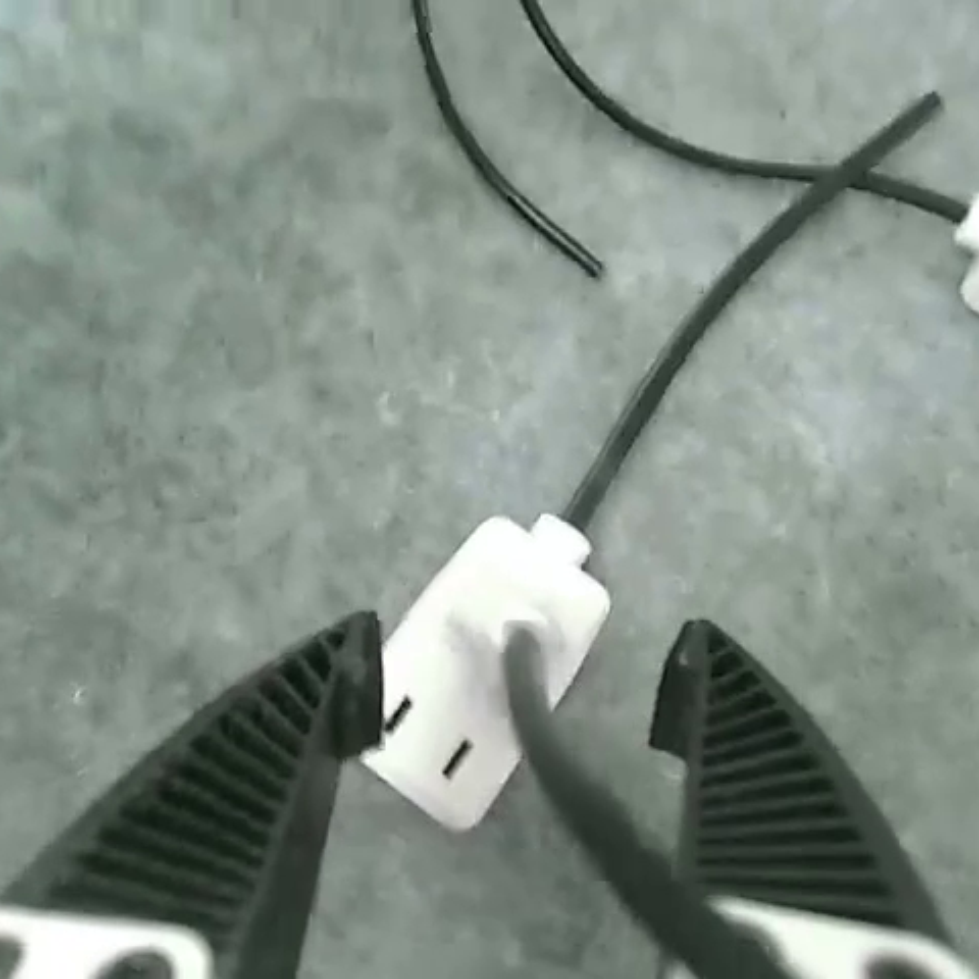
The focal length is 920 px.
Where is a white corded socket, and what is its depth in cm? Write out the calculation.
Location: (449, 753)
Edges: (395, 788), (568, 526)
Apparent size = √((568 − 395)² + (788 − 526)²) = 314 px
Actual size ≈ 5.7 cm
Depth = focal length × actual size ÷ apparent size = 920 × 5.7 ÷ 314 = 16.7 cm
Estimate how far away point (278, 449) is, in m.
0.183
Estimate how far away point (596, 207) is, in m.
0.206
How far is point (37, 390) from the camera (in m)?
0.181
